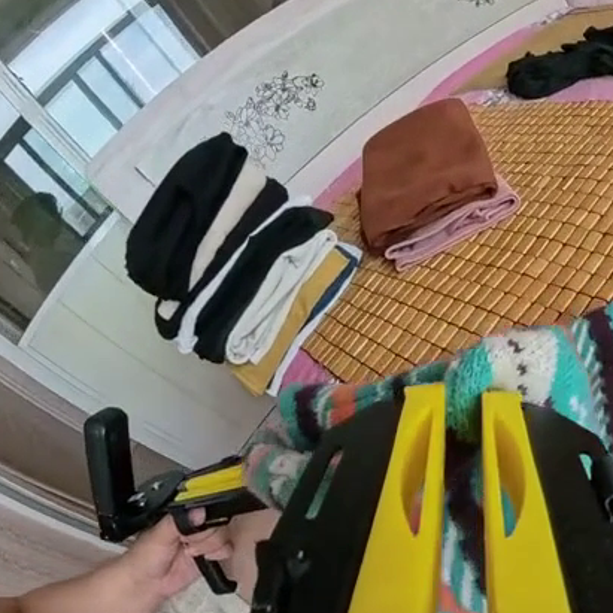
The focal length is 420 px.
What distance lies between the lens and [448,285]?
0.60 m

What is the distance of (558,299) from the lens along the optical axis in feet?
1.48

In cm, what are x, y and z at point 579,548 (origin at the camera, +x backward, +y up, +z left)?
(-5.3, -4.2, -4.6)

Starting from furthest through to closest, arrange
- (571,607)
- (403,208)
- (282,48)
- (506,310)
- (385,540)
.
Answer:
(282,48), (403,208), (506,310), (385,540), (571,607)

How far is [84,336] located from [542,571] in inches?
55.56

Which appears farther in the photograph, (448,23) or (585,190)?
(448,23)

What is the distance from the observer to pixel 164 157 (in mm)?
1105

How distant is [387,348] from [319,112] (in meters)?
0.86

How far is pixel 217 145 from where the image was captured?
2.075 feet

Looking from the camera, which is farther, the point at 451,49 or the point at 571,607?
the point at 451,49

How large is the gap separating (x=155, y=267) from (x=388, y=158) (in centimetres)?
44.4

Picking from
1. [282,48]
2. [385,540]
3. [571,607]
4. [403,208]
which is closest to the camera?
[571,607]

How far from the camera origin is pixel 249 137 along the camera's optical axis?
115.2 cm

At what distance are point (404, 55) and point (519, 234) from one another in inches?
37.23

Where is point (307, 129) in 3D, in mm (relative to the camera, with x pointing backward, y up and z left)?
(-1190, 506, 19)

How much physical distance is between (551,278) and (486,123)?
0.62 m

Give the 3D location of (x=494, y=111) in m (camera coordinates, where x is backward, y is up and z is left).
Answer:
(-0.960, 0.523, -0.440)

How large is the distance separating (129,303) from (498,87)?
4.083 ft

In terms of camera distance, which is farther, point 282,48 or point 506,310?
point 282,48

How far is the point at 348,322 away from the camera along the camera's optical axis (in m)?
0.71

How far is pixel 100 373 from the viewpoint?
4.293 feet

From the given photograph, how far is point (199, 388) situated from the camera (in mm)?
1430

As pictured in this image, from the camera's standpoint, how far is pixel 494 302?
51.8cm
